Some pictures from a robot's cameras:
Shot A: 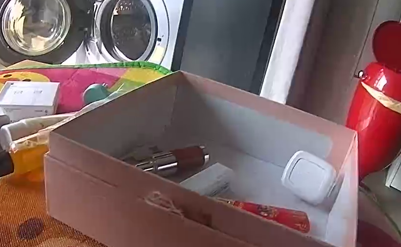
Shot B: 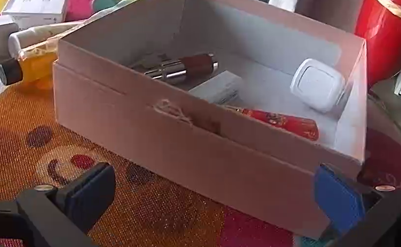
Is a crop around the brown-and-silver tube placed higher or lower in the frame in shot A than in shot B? lower
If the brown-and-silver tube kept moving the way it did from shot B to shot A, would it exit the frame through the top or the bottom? the bottom
